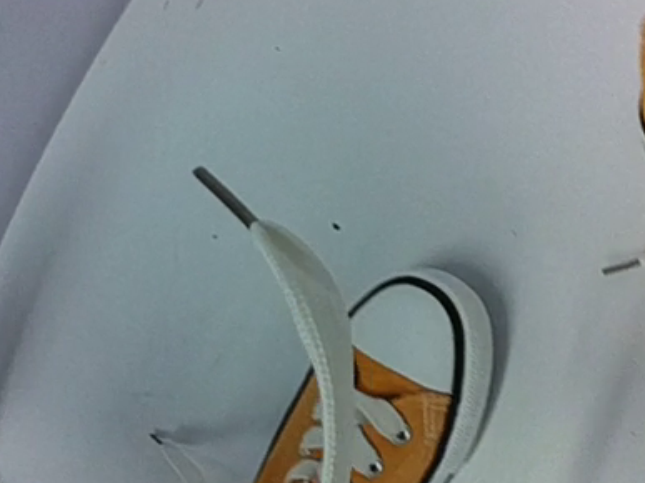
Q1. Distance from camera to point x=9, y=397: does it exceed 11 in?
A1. yep

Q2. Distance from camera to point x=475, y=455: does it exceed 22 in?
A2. nope

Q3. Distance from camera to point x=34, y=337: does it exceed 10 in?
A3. yep

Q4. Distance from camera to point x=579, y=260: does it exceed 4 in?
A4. yep

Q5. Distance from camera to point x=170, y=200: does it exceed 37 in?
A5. nope

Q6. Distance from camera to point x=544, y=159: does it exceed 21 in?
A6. nope

